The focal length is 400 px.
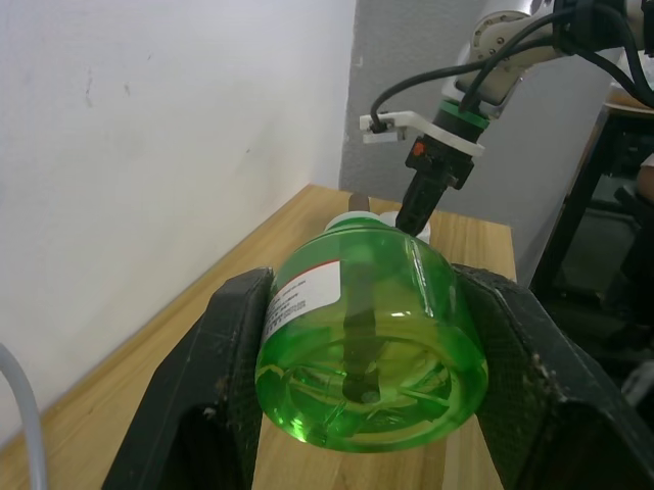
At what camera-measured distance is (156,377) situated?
63 millimetres

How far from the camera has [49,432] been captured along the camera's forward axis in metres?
0.25

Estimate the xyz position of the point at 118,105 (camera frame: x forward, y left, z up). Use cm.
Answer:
(27.3, 14.1, 9.5)

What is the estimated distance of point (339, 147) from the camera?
718 mm

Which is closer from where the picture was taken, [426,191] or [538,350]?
[538,350]

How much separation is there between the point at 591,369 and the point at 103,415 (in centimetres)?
29.5

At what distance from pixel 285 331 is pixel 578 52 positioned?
296 mm

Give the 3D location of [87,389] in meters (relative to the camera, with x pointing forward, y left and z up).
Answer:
(0.280, 0.166, -0.103)

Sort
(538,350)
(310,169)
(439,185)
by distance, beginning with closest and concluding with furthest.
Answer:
(538,350)
(439,185)
(310,169)

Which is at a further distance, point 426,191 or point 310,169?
point 310,169

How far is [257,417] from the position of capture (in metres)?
0.08

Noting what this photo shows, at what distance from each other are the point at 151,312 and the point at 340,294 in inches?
12.85

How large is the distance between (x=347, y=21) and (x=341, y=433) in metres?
0.65

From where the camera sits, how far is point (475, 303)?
0.256ft

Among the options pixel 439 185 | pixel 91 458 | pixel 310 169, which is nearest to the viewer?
pixel 91 458

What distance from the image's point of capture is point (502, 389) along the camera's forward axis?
2.70 inches

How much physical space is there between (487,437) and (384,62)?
2.075 ft

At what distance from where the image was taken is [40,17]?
0.21 meters

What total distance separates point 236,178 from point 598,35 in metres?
0.33

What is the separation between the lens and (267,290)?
0.284 feet

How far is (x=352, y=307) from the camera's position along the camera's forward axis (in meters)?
0.07

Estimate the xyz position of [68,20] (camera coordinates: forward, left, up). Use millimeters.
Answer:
(229, 147, 129)
